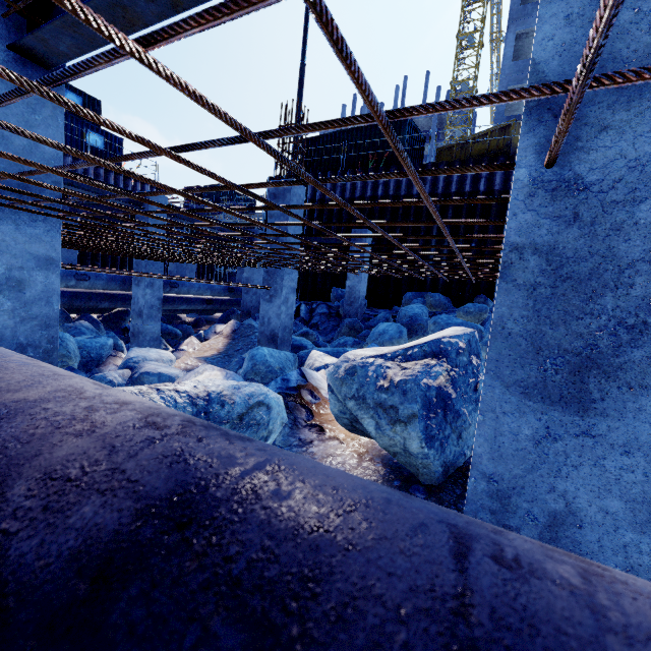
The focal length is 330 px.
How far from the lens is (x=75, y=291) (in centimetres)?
1059

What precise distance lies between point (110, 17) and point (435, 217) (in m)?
3.06

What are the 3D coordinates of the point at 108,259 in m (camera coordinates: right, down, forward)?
(-11.97, -3.62, 17.94)

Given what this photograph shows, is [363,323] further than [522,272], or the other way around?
[363,323]

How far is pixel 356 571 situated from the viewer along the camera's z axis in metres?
0.33

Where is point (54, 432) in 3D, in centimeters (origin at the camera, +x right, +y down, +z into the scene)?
(-47, 19, 56)

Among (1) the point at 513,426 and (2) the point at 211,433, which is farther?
(1) the point at 513,426

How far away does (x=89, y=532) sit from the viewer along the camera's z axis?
39 centimetres

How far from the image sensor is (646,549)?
3.37ft

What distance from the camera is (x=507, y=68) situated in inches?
995

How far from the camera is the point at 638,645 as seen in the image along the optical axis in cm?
28

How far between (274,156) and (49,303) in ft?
12.4

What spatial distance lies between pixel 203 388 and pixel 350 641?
1132mm

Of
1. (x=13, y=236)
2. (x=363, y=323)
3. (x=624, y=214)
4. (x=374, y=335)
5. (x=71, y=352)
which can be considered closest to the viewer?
(x=624, y=214)

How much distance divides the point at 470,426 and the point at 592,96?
174 centimetres

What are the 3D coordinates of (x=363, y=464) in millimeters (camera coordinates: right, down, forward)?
(249, 908, 2129)

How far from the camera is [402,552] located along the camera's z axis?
14.1 inches

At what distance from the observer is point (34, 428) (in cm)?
58

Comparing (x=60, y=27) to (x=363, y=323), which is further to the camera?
(x=363, y=323)

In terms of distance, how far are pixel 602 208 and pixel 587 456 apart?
0.81m

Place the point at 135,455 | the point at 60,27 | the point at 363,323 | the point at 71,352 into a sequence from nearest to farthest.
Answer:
the point at 135,455
the point at 60,27
the point at 71,352
the point at 363,323

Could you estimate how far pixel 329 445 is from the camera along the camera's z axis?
2.43 m

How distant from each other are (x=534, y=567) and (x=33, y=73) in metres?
5.13
